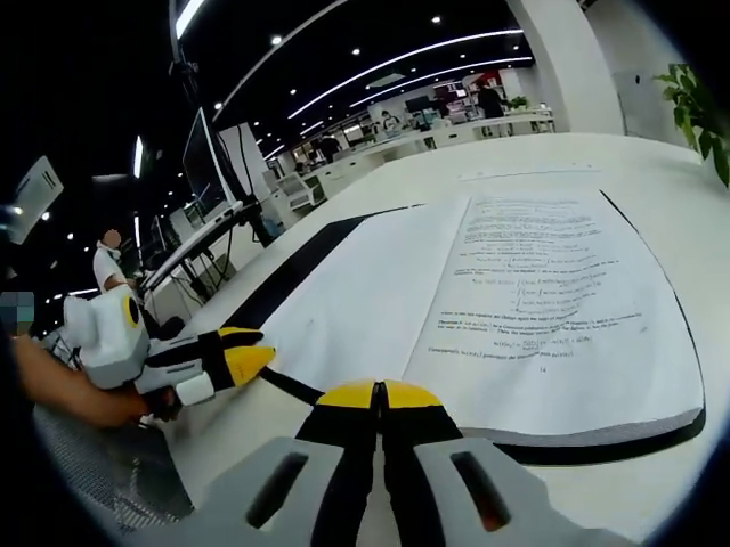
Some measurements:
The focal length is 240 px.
farthest of the point at 559,141 and the point at 526,178 = point at 559,141
nearest to cam (the point at 323,401|the point at 321,239) = point at 323,401
camera depth of the point at 456,416 (cm) = 9.1
